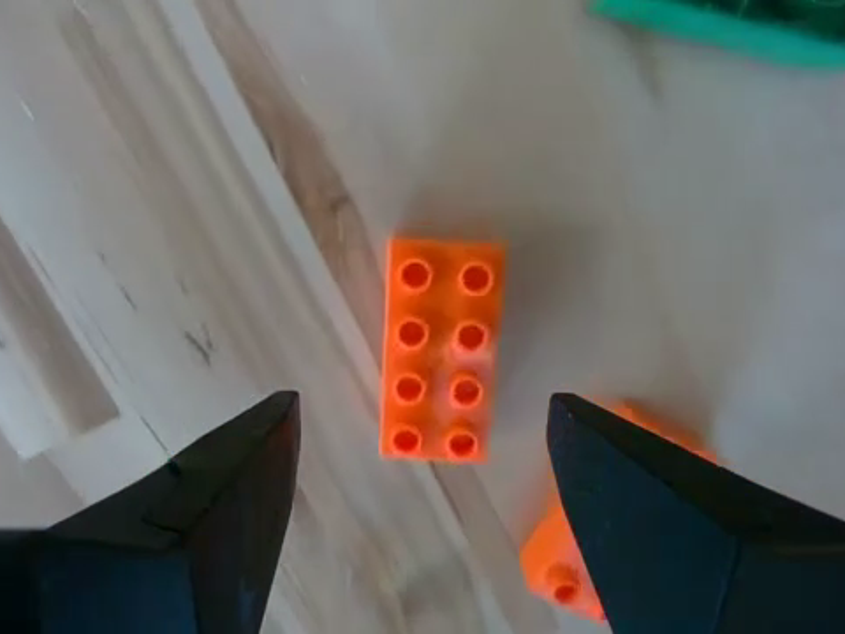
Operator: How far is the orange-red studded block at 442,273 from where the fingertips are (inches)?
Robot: about 2.2 in
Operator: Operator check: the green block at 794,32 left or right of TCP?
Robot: right
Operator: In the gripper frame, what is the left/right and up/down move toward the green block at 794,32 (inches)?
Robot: 3.5 in to the right / 2.9 in up
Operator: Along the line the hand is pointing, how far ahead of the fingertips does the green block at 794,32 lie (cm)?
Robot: about 5.5 cm
